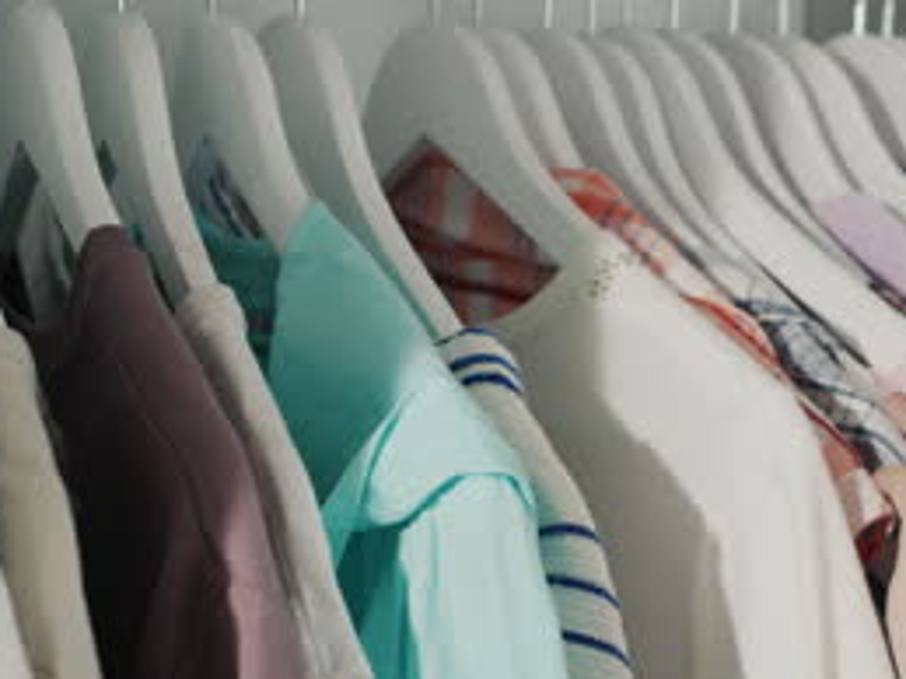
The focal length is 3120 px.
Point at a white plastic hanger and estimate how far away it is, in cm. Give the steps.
Pixel: (764, 218)
Opposite edges: (624, 33), (890, 365)
Apparent span = √((890 − 624)² + (365 − 33)²) = 425 px
Real span ≈ 19.4 cm
Distance from the camera = focal length × real span / apparent span = 3120 × 19.4 / 425 = 142.4 cm
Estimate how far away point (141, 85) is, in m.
1.27
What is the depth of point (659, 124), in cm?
146.9
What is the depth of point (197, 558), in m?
1.05
